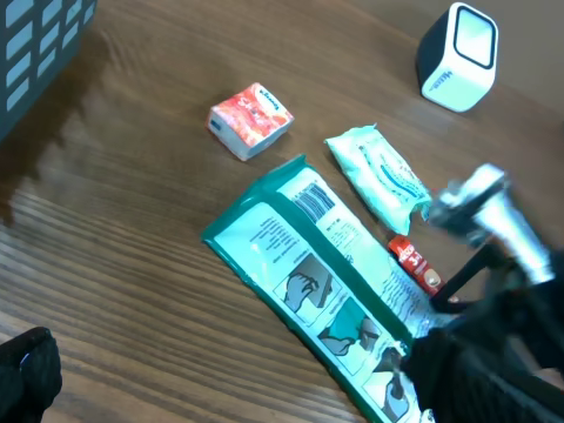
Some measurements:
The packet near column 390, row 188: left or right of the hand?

right

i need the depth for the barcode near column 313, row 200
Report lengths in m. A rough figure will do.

0.35

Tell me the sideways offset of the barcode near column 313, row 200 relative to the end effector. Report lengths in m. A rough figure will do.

0.07 to the right

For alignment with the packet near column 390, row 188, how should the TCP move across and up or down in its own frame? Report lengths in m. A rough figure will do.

0.15 to the right, 0.08 down

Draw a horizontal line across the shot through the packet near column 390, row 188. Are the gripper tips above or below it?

below

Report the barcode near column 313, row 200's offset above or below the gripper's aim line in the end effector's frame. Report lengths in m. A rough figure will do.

0.07 down

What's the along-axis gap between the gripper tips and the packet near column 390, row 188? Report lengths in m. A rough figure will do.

0.29

